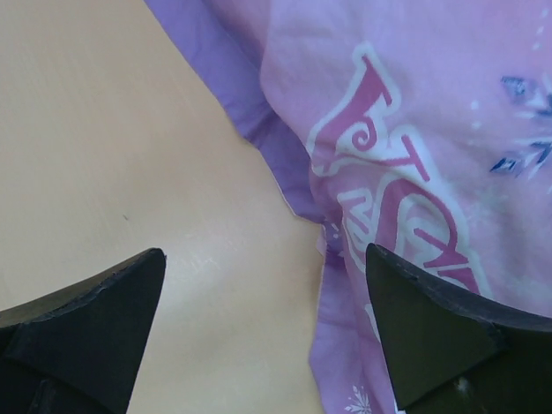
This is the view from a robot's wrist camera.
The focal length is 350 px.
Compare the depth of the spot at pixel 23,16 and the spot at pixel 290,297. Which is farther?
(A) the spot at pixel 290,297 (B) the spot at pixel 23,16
B
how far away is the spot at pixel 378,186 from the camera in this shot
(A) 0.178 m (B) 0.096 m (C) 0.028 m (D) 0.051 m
A
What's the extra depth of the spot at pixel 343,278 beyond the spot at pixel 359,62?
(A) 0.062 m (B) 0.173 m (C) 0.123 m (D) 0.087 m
C
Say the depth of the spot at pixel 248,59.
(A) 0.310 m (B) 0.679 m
A
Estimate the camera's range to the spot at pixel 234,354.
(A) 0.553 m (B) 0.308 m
B
